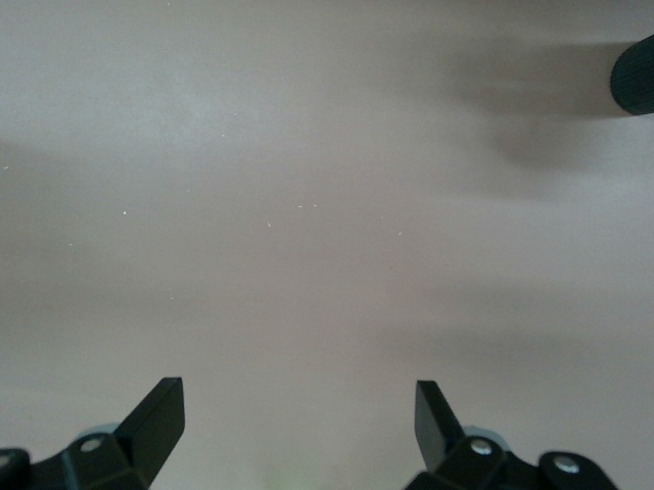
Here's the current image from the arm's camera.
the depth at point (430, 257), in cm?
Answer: 58.6cm
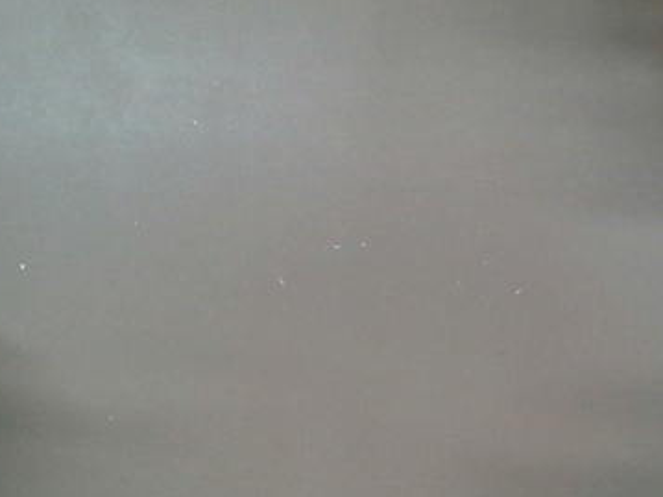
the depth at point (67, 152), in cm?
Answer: 61.2cm
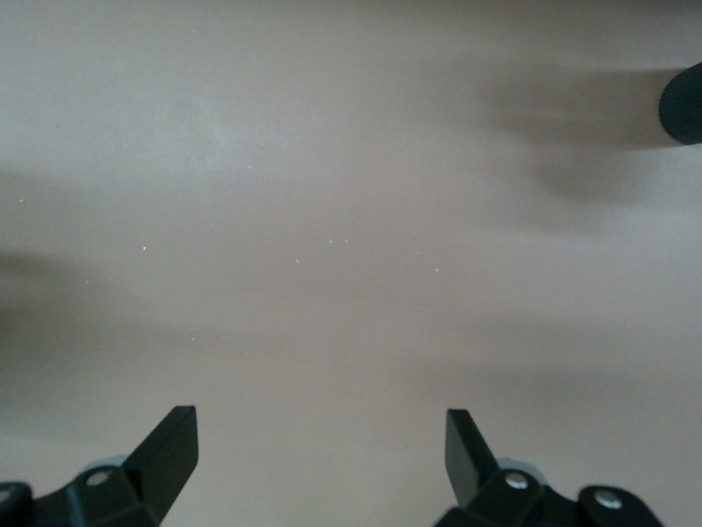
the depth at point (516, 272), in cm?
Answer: 57.9cm
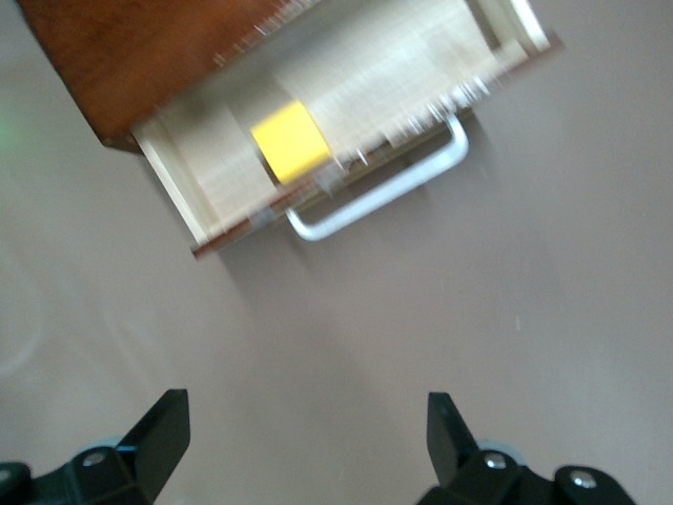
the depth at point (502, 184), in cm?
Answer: 48.6cm
